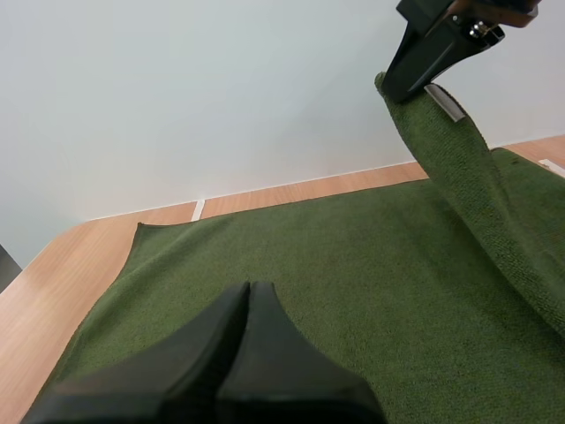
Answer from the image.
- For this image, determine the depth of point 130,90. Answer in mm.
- about 420 mm
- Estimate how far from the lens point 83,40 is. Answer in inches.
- about 15.3 in
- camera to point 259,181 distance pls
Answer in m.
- about 0.493 m
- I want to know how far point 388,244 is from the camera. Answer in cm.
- about 33.7 cm
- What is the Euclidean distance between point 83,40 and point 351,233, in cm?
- about 37.3 cm
